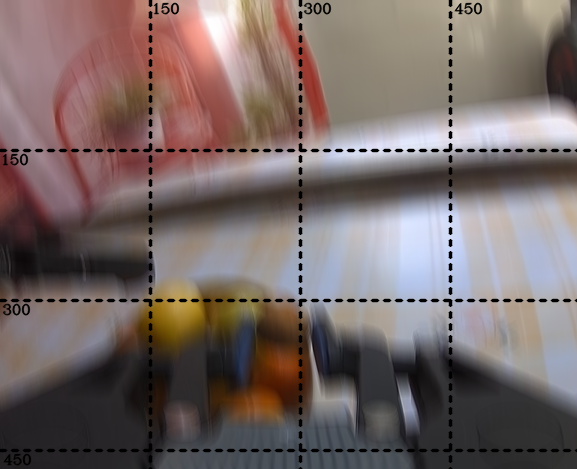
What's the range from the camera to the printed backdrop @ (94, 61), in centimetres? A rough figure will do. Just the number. 66
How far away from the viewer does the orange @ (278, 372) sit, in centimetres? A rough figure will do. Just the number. 19
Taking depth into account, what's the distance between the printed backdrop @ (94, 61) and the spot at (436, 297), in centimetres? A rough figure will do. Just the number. 87
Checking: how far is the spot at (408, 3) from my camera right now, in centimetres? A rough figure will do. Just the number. 101
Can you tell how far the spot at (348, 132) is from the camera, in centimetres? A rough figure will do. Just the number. 142
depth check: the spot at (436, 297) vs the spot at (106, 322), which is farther spot at (106, 322)
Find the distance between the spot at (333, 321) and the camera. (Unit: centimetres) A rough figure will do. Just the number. 24
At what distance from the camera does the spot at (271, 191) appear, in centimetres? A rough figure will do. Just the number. 38
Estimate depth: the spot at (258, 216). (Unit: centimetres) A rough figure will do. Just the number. 39
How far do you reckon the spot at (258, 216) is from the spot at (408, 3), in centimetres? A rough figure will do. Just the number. 117
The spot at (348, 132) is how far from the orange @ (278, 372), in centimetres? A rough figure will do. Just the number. 137
